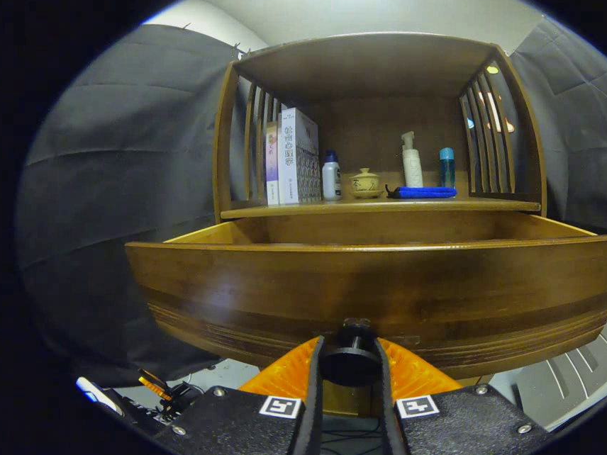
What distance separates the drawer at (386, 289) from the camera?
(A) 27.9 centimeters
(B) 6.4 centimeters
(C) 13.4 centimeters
C
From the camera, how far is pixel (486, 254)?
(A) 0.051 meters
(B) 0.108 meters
B
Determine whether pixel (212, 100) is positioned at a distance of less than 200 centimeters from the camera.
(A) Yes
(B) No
A
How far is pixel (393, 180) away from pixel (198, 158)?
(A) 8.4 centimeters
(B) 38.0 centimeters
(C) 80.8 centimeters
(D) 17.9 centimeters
C
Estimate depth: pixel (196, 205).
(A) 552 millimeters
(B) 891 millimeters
B
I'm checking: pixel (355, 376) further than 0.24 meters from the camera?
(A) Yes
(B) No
B
